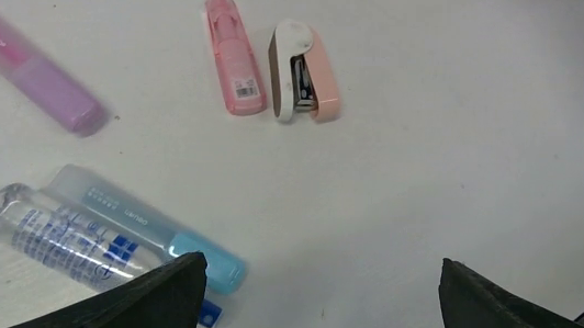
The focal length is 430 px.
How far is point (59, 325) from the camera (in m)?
0.08
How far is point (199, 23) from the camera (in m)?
0.29
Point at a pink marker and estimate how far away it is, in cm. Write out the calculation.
Position in the image: (45, 83)
Endpoints: (22, 92), (48, 61)
Size in pixels = √((48 - 22)² + (92 - 61)²) = 40 px
Physical size ≈ 2.3 cm
Distance = focal length · physical size / size in pixels = 430 · 2.3 / 40 = 24.7 cm
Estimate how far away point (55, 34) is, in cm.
26.2
